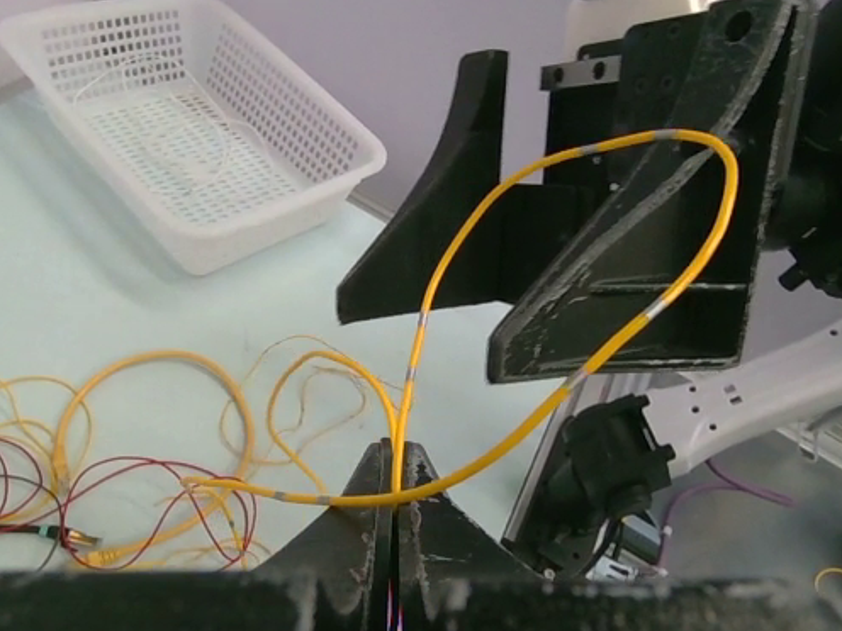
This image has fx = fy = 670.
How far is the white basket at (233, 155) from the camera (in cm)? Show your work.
Actual size ~ 33.5 cm
Edge pixels: (88, 4), (304, 228)
Size in the image = sqrt((304 - 88)**2 + (228 - 4)**2) = 311 px
Distance from the camera = focal length * actual size / size in the image = 670 * 33.5 / 311 = 72.2 cm
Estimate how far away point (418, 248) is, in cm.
25.5
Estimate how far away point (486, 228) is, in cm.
27.1
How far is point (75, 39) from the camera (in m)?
0.708
